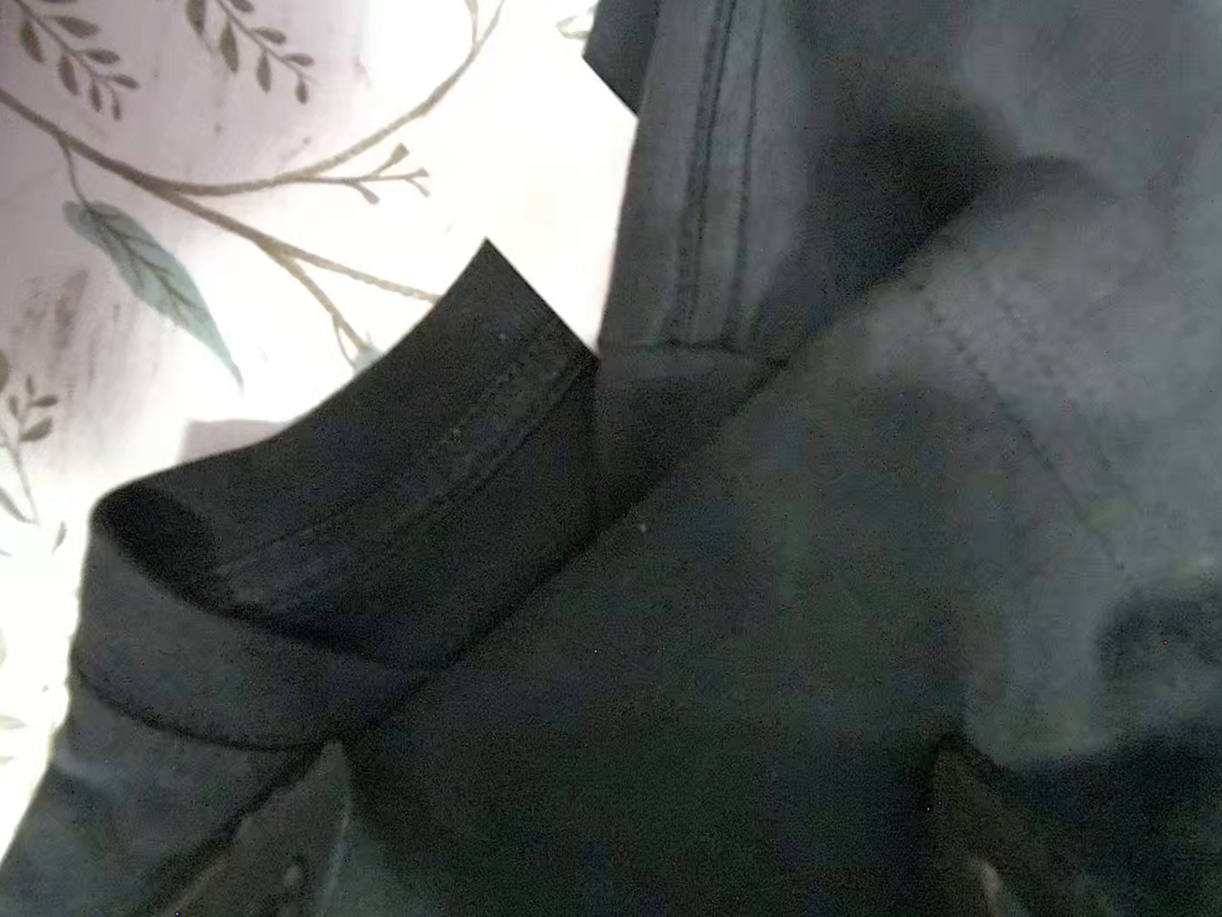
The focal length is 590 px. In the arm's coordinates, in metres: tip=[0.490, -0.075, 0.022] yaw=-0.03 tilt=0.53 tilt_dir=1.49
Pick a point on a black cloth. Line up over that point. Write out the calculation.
Black cloth: pixel (1061, 136)
Going straight down, the gripper lands at: (631, 758)
Error right in the picture ≈ 0.063 m
Error up in the picture ≈ 0.092 m
Picture right, in the arm's axes = (cos(yaw), sin(yaw)) = (cos(-0.03), sin(-0.03)) = (1.000, -0.030)
Picture up, in the arm's axes = (-sin(yaw), cos(yaw)) = (0.030, 1.000)
Move = error right · picture right + error up · picture up = 0.063 · (1.000, -0.030) + 0.092 · (0.030, 1.000) = (0.066, 0.090) m
Target = tip + move = (0.490, -0.075) + (0.066, 0.090) = (0.556, 0.015) m
Length of the move = √(0.066² + 0.090²) = 0.112 m
Lined up already (within 0.02 m)? 0.112 ≥ 0.02, so no
